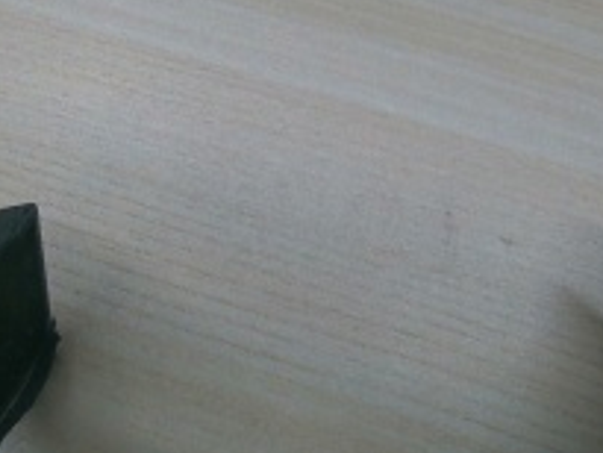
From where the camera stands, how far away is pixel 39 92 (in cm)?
11.8

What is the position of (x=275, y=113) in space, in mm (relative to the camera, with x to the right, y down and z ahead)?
(-5, -21, 118)

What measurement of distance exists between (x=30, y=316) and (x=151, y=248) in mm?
29

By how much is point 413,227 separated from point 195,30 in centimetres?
5.8

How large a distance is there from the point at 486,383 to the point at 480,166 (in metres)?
0.038

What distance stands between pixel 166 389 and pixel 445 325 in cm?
4.5

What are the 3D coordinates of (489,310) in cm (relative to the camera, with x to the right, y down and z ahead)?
(3.0, 1.3, 10.5)

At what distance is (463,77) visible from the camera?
0.402 feet

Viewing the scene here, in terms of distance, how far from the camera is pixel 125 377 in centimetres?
9.8

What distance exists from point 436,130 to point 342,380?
4.9 cm

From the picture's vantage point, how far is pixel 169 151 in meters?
0.114

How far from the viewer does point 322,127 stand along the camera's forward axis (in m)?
0.117

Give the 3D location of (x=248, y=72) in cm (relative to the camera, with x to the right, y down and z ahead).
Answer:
(-1.0, -3.0, 12.1)

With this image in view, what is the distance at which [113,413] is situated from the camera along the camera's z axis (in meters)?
0.096

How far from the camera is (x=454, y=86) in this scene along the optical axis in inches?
4.79

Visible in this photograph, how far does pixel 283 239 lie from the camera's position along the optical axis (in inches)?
4.24

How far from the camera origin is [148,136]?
115 mm

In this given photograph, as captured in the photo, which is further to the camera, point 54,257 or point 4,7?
point 4,7

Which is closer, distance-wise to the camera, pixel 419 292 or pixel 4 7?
pixel 419 292

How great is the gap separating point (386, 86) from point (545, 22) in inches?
1.47

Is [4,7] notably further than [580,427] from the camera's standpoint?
Yes
